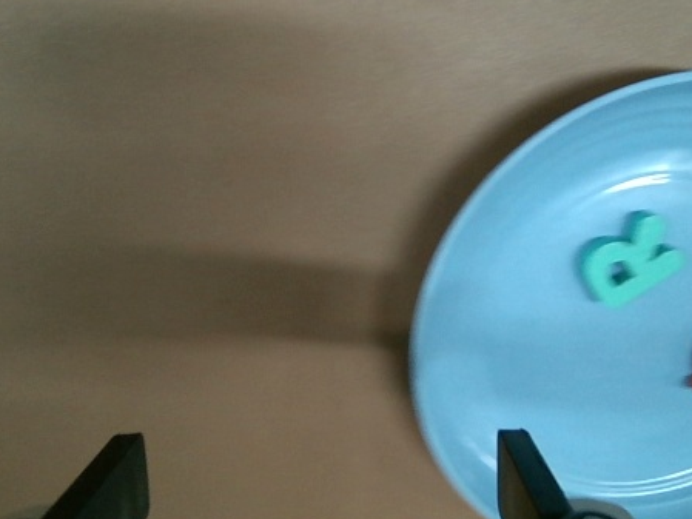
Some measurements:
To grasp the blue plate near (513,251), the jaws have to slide right.
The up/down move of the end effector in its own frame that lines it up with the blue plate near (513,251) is 1.6 in up.
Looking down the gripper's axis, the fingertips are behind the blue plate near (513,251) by 2.5 in.
